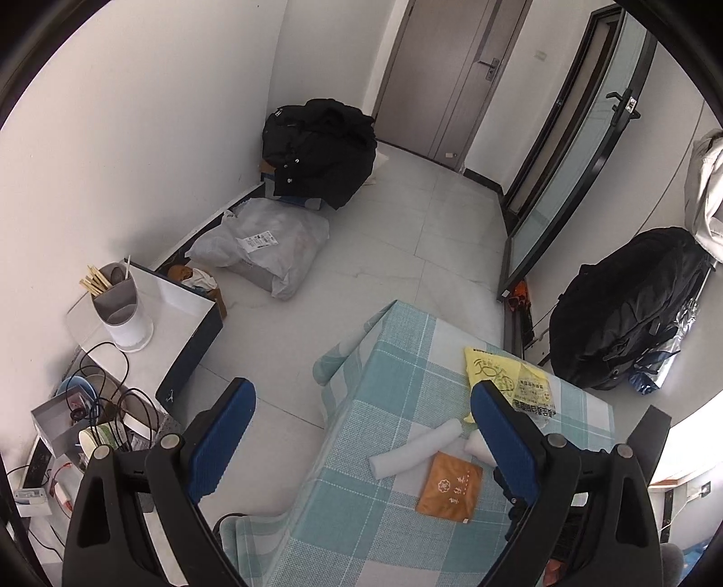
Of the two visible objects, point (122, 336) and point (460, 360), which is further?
point (122, 336)

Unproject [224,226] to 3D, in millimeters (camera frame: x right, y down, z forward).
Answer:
(-421, -251, 759)

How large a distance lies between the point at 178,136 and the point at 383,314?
0.725 m

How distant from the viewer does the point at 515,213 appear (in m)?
1.698

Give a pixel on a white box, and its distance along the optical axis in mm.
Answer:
(176, 311), 575 mm

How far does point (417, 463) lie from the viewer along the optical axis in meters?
0.220

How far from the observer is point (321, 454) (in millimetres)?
234

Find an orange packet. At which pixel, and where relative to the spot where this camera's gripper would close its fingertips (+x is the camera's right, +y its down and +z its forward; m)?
(449, 487), offset (0.082, 0.131, 0.079)

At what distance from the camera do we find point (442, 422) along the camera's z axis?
0.255 m

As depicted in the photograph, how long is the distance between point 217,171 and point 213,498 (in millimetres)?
947

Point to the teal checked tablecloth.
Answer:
[384, 505]

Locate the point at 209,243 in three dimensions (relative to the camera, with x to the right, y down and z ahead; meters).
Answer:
(-0.437, -0.186, 0.706)

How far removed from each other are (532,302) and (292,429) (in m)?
0.997

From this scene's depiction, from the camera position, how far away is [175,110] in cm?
45.4

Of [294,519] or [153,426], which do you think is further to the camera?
[153,426]

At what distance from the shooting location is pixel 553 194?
93.4 centimetres

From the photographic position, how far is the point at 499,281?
1.179 m

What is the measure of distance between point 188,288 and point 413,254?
33.94 inches

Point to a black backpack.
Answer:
(628, 311)

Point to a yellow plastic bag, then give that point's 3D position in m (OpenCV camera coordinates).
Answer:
[510, 384], at (0.170, 0.087, 0.276)

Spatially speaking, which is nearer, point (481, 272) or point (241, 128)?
point (241, 128)

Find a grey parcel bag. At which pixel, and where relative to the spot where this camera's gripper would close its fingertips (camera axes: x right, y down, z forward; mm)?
(267, 244), offset (-275, -223, 642)

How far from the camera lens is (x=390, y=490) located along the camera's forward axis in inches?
8.05
